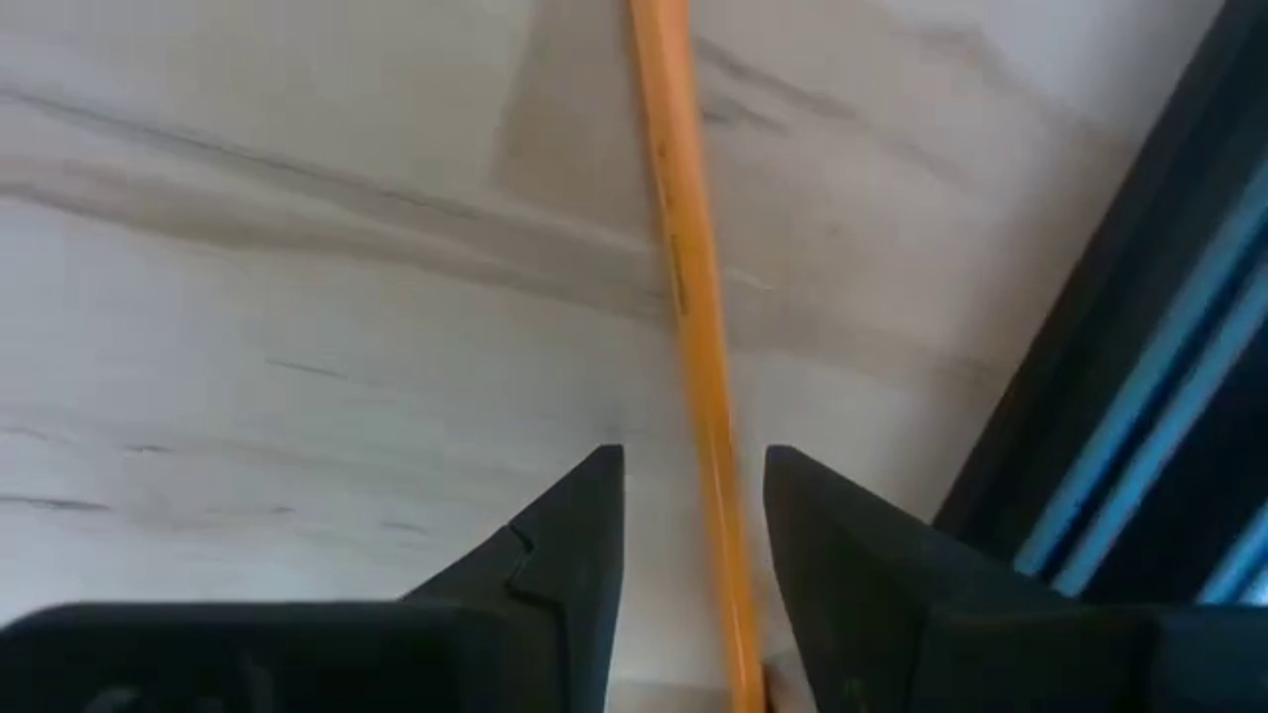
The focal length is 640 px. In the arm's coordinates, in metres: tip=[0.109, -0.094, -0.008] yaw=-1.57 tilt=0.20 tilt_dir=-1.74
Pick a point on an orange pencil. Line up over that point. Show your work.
Orange pencil: at (684, 298)
Spot straight below the gripper: (676, 431)
Gap right in the picture ≈ 0.001 m
Gap up in the picture ≈ 0.027 m
Picture right, in the arm's axes = (cos(yaw), sin(yaw)) = (cos(-1.57), sin(-1.57)) = (0.001, -1.000)
Picture up, in the arm's axes = (-sin(yaw), cos(yaw)) = (1.000, 0.001)
Move = gap right × picture right + gap up × picture up = 0.001 × (0.001, -1.000) + 0.027 × (1.000, 0.001) = (0.027, -0.001) m
New position = tip + move = (0.109, -0.094) + (0.027, -0.001) = (0.136, -0.095) m
Length of the move = √(0.027² + (-0.001)²) = 0.027 m
Already lined up (within 0.02 m)? 0.027 ≥ 0.02, so no
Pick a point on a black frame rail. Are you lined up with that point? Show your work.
Black frame rail: at (1150, 397)
Spot straight below the gripper: (676, 431)
Gap right in the picture ≈ 0.098 m
Gap up in the picture ≈ 0.003 m
Picture right, in the arm's axes = (cos(yaw), sin(yaw)) = (cos(-1.57), sin(-1.57)) = (0.001, -1.000)
Picture up, in the arm's axes = (-sin(yaw), cos(yaw)) = (1.000, 0.001)
Move = gap right × picture right + gap up × picture up = 0.098 × (0.001, -1.000) + 0.003 × (1.000, 0.001) = (0.003, -0.098) m
New position = tip + move = (0.109, -0.094) + (0.003, -0.098) = (0.112, -0.192) m
Length of the move = √(0.003² + (-0.098)²) = 0.098 m
Lined up (within 0.02 m)? 0.098 ≥ 0.02, so no
